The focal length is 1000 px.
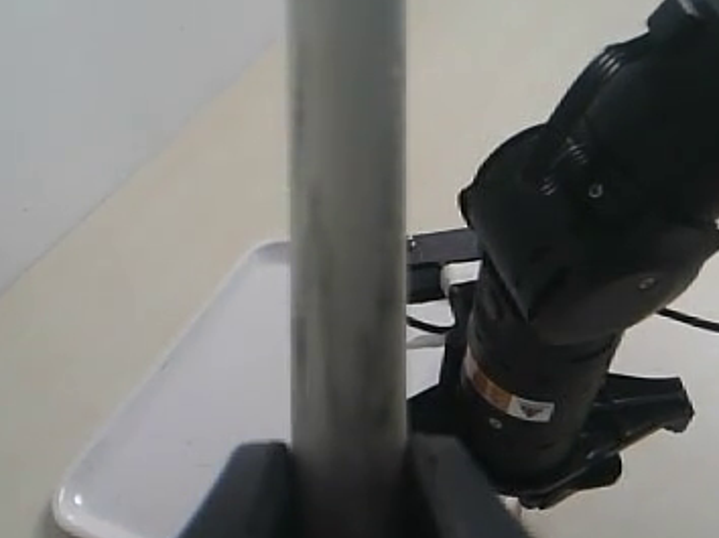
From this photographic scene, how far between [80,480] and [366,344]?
1.819 feet

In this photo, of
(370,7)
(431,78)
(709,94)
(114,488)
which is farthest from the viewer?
(431,78)

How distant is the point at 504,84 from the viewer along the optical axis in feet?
2.759

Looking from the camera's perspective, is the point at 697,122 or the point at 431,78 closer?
the point at 697,122

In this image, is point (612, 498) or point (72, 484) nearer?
point (612, 498)

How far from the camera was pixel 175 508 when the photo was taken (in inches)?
23.19

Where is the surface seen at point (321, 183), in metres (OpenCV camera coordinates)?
(-0.004, -0.009, 0.103)

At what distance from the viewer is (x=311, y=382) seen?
10.5 centimetres

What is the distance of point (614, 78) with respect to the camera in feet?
1.044

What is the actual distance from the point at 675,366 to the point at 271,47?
525 millimetres

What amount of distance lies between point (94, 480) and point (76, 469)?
0.042 feet

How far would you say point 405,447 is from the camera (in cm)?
11.2

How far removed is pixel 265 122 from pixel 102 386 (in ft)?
0.976

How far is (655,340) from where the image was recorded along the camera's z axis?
2.009 ft

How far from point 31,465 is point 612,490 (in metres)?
0.358

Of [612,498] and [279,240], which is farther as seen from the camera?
[279,240]

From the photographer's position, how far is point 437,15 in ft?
3.103

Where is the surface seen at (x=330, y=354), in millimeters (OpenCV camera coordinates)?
(-3, 9, 104)

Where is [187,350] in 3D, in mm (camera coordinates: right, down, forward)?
(-118, 56, 683)

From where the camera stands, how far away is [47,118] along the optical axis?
0.759 m

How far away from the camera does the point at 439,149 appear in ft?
2.605

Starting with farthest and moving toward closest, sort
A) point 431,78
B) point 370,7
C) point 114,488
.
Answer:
point 431,78 > point 114,488 > point 370,7
